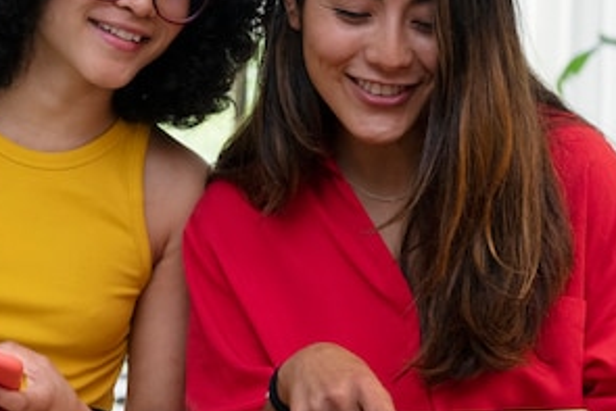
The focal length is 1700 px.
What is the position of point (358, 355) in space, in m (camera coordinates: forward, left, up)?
(1.97, -0.06, -0.17)

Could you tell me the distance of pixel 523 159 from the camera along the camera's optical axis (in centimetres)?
194

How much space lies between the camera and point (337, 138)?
2.12 metres

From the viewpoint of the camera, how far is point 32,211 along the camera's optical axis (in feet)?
6.62

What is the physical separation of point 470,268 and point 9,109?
23.6 inches

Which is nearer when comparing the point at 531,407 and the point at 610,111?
the point at 531,407

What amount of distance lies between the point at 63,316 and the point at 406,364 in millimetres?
408

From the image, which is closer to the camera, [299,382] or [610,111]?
[299,382]

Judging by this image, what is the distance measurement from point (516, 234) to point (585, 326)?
0.46 feet

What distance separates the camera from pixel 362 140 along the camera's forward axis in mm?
2064

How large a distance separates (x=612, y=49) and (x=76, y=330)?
477 centimetres

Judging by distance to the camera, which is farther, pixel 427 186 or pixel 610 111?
pixel 610 111

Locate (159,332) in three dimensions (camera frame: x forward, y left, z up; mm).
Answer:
(2081, 182, -156)

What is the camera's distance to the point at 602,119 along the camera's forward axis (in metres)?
6.52

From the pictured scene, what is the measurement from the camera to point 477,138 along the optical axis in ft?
6.30

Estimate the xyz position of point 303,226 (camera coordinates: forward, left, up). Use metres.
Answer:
(2.05, 0.01, -0.03)

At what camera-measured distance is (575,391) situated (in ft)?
6.42

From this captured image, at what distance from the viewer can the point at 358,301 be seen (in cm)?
201

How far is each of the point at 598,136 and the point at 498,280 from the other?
26cm

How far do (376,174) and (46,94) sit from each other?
417 mm

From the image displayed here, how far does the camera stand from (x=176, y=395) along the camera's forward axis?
2.09 metres
